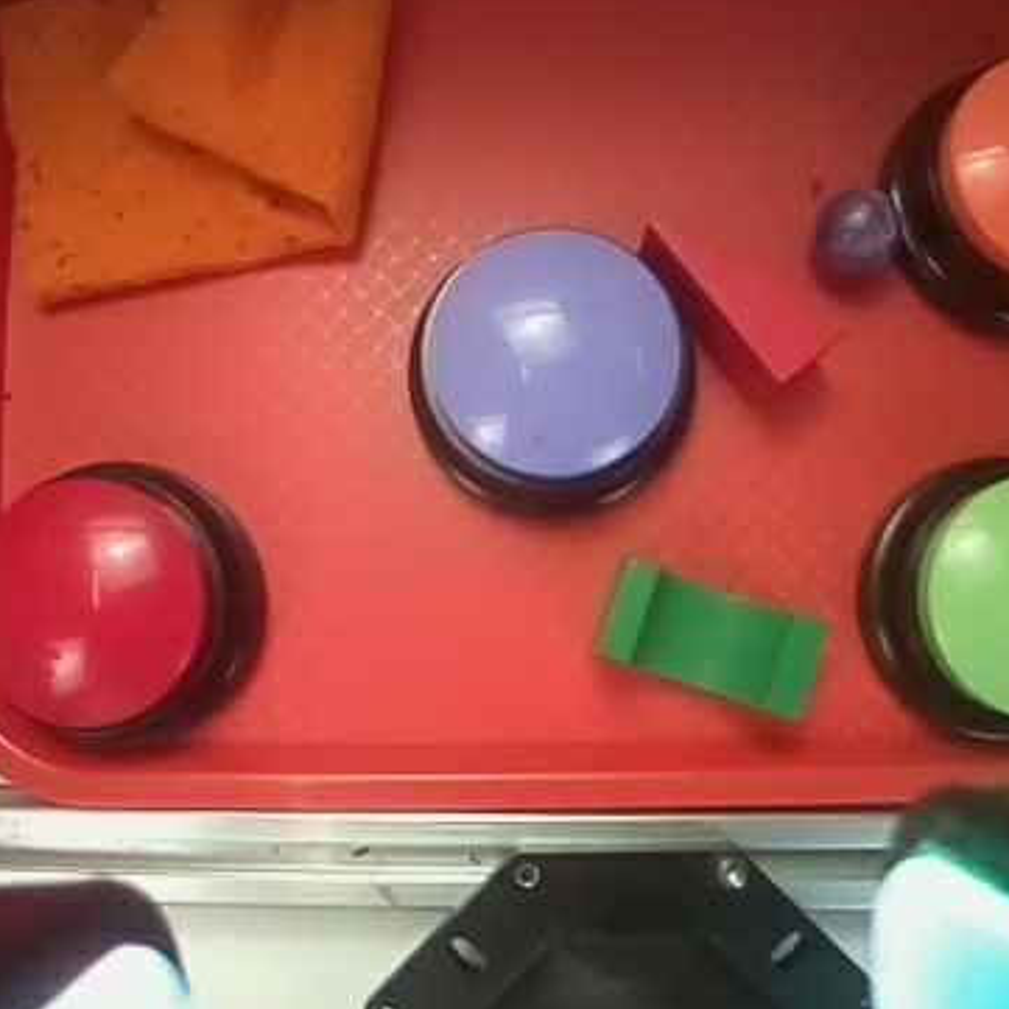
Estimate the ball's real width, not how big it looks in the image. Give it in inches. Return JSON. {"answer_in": 1.0}
